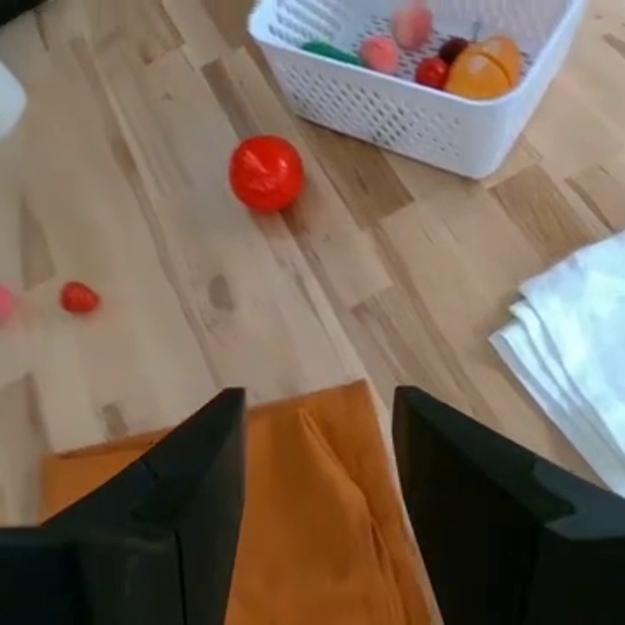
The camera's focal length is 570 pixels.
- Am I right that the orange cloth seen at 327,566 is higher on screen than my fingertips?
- Nope.
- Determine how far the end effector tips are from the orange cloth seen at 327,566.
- That's about 9 in.
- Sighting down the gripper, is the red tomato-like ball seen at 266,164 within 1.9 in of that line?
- yep
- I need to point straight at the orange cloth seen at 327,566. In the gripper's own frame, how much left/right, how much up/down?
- It's 1 in right and 7 in down.
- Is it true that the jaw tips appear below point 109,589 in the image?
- Nope.
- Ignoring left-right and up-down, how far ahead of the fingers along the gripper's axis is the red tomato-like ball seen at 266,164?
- About 12 in along the axis.
